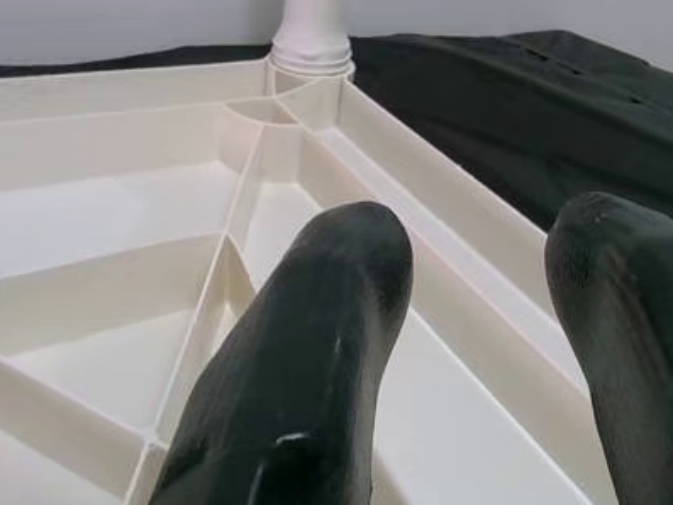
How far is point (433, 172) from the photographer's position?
0.355m

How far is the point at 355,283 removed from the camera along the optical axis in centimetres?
7.6

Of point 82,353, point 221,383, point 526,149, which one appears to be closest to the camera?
point 221,383

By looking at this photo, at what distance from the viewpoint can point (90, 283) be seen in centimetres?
26.6

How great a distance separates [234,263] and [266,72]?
171mm

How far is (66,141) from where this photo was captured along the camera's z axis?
0.334 meters

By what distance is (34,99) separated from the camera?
34.5cm

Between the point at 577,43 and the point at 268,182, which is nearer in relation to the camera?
the point at 268,182

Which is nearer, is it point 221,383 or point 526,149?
point 221,383

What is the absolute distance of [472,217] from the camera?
335 mm

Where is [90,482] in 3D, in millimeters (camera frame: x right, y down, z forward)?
(-72, 67, 217)

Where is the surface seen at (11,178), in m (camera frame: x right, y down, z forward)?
(-0.145, -0.034, 0.324)

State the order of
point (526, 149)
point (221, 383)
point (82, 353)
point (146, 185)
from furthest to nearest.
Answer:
point (526, 149) → point (146, 185) → point (82, 353) → point (221, 383)

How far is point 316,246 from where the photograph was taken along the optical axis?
0.083 m

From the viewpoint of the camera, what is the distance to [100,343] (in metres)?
0.260

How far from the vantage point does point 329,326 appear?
67mm

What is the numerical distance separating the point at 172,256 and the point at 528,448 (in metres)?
0.155

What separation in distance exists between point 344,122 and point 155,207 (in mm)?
135

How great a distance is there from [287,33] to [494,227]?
0.185 meters

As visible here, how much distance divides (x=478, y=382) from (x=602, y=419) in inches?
7.64

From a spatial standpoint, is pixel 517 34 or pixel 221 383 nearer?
pixel 221 383

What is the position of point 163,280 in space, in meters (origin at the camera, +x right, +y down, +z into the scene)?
(-0.067, 0.010, 0.280)

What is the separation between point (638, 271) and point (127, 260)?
0.762 feet
